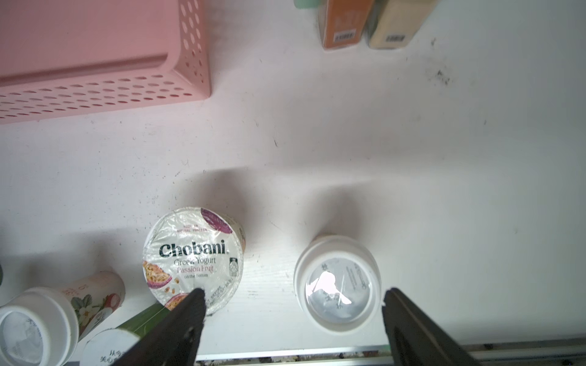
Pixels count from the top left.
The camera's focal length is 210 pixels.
Which side border of the image, right or left, has more space between it and the Chobani cup at (196,240)?

right

Would shifting the gripper slightly leftward, as seen by the camera, bring it nearer to the Chobani cup at (196,240)?

yes

